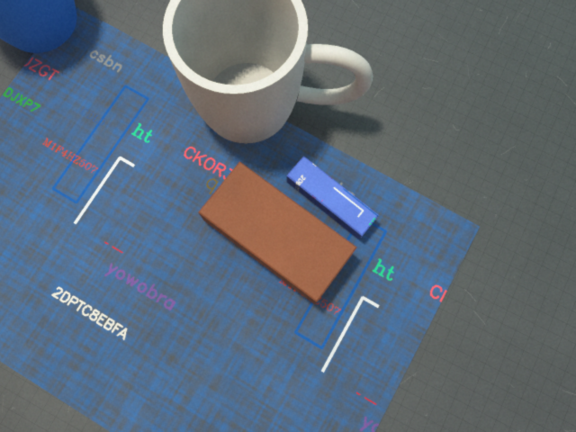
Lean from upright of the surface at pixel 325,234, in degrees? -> 90
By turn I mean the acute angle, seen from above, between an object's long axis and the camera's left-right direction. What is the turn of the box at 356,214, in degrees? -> 40
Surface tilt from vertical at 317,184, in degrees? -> 90
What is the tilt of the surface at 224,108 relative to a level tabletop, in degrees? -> 89
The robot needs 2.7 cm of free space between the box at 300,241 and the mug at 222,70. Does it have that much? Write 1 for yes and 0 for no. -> 0
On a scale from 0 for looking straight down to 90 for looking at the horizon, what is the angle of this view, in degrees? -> 13
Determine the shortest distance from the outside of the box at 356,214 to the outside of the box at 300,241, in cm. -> 1.0
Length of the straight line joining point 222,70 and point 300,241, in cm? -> 13.4
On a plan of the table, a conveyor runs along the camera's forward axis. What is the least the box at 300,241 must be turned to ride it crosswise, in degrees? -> 37
